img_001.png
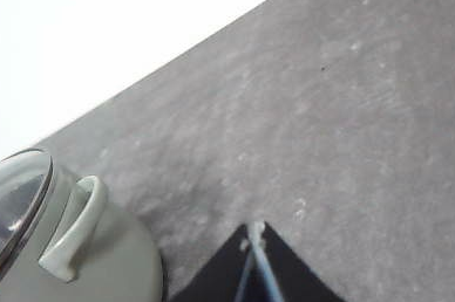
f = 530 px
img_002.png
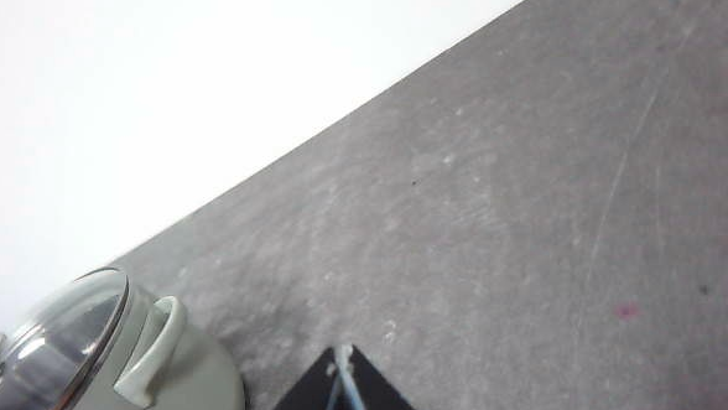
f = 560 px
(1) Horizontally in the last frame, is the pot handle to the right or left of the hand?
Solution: left
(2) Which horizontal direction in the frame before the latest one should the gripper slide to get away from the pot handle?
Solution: right
